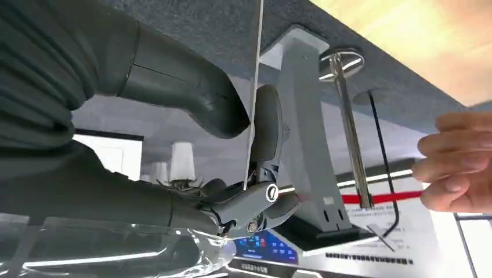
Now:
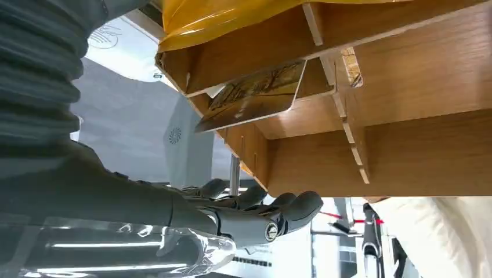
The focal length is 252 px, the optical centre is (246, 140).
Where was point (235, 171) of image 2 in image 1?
[356, 157]
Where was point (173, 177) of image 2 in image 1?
[292, 175]
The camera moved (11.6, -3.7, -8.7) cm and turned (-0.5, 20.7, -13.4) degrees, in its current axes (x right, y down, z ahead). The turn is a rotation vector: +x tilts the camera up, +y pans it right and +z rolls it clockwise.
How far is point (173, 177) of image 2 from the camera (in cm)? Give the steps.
Same point in image 1: (292, 175)
Lens distortion: small
With the camera's turn undone = (292, 175) rotated by (0.5, -20.7, 13.4) degrees = (192, 172)
Shift in x = 192 - 173 = 19 px
Pixels from centre = 192 - 246 = -54 px
Depth = (focal length × move right - pixels from centre × move ahead) / shift = (252 × 11.6 - (-54) × (-8.7)) / 19 = (2923.2 - 469.8) / 19 = 2453.4 / 19 = 129.1 cm
